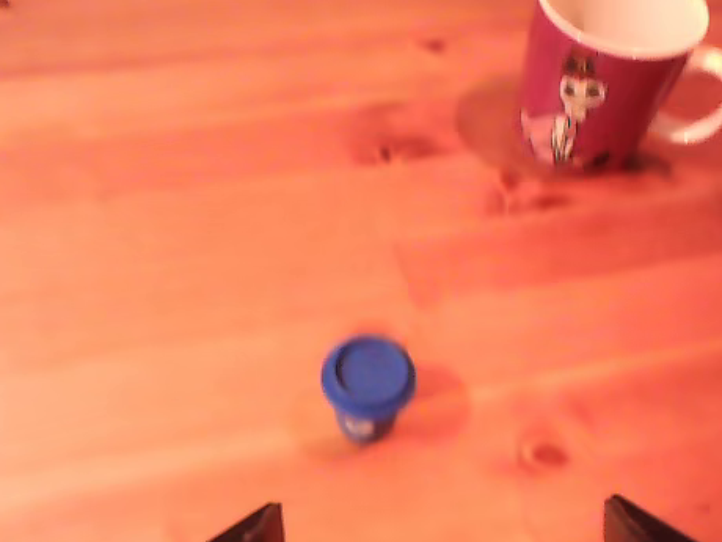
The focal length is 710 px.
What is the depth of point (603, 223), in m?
0.374
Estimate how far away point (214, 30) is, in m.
0.419
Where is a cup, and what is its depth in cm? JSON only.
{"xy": [606, 68], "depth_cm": 32.3}
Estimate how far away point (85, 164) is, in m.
0.360
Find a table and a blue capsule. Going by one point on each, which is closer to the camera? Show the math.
Table: at (143, 264), depth ~ 33.4 cm
Blue capsule: at (366, 382), depth ~ 26.7 cm
Depths: 26.7 < 33.4
Closer to the camera: blue capsule
